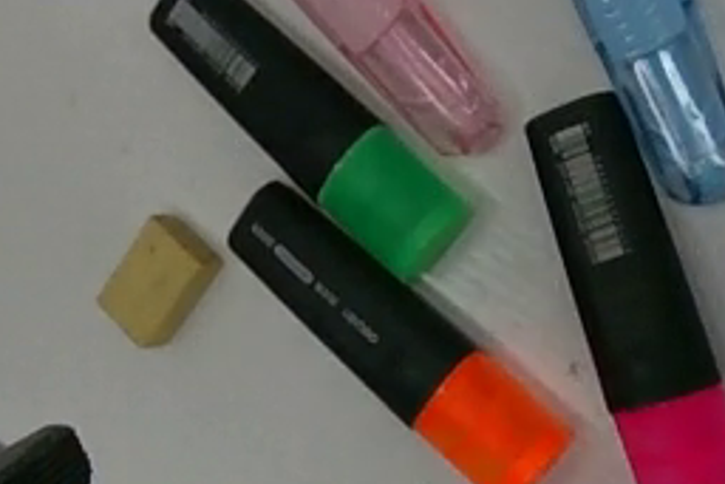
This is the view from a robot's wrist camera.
- Determine the length of the tan eraser. Roughly is fine. Tell me briefly.
- About 3 cm, I think.
- Estimate depth: the green highlighter. Roughly is fine. Tell me briefly.
- Approximately 28 cm.
- How far back from the lens is the tan eraser? Roughly is fine. Tell me briefly.
- 31 cm or so.
